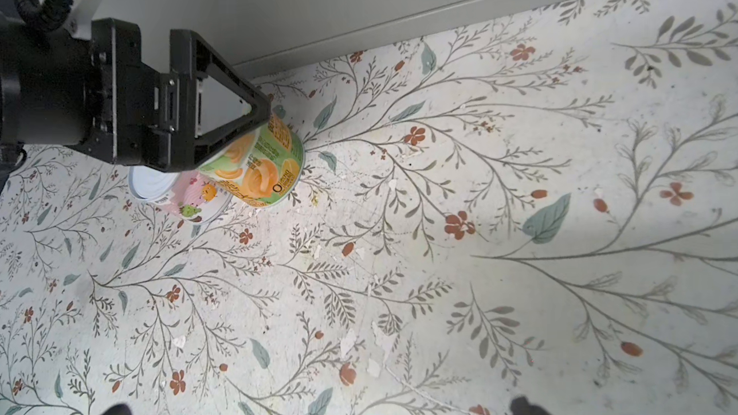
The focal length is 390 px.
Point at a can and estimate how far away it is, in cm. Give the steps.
Position in the image: (256, 166)
Edge pixels: (229, 191), (299, 139)
Apparent size = √((299 − 229)² + (191 − 139)²) = 87 px
Real size ≈ 7.2 cm
Distance from the camera = focal length × real size ÷ apparent size = 390 × 7.2 ÷ 87 = 32.3 cm
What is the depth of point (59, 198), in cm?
53.1
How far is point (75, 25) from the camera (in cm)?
20.7
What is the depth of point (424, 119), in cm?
29.2
